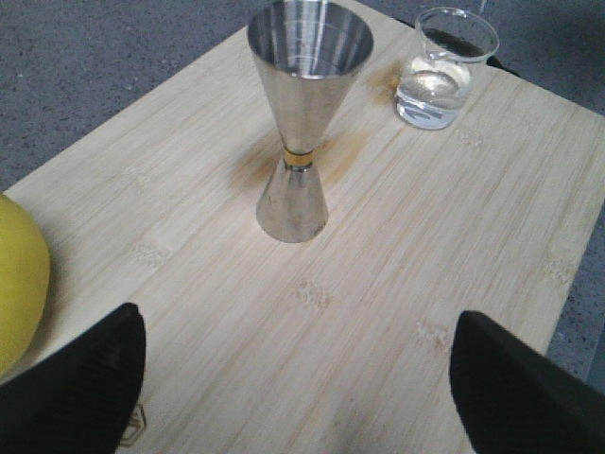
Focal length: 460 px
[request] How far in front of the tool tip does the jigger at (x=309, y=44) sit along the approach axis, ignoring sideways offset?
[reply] about 0.102m
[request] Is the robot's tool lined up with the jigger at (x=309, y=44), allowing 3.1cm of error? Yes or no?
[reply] no
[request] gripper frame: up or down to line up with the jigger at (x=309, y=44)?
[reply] up
